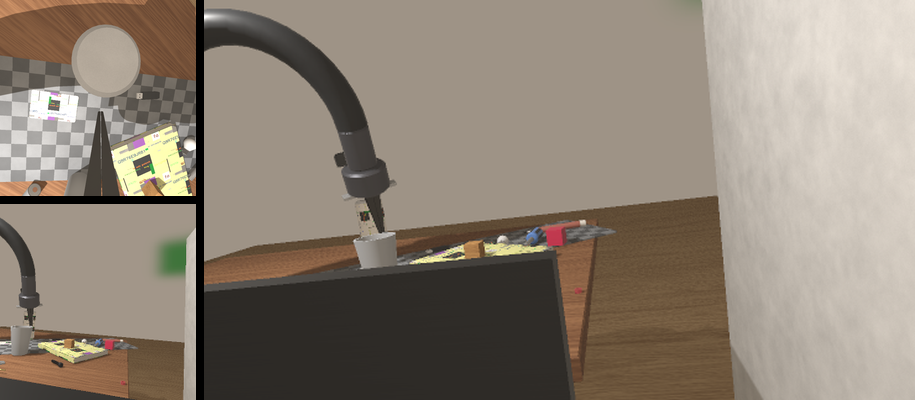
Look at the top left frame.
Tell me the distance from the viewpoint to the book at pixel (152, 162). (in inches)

Approximately 9.1 inches.

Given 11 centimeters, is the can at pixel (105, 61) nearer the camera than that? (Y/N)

Y

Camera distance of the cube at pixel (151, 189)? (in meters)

0.220 meters or so.

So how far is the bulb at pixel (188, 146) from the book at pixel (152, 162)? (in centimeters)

Somewhere around 9.1 centimeters.

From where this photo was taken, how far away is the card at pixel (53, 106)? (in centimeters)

Estimated at 20.3 centimeters.

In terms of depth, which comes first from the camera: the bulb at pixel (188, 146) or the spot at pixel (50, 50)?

I'd say the spot at pixel (50, 50).

